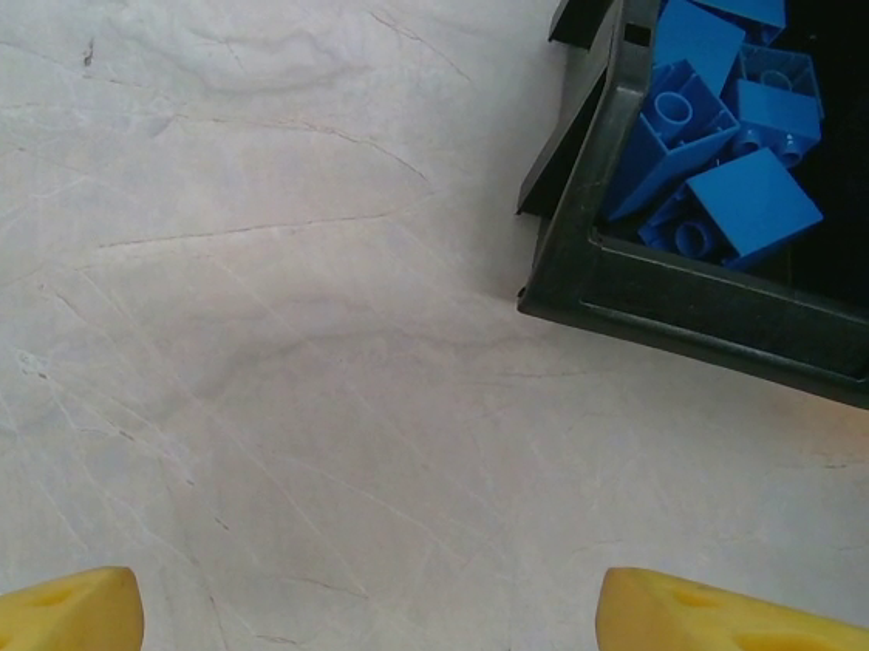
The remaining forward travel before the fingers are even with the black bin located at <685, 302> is 4 in.
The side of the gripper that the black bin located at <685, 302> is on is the right.
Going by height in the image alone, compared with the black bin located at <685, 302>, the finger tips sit lower.
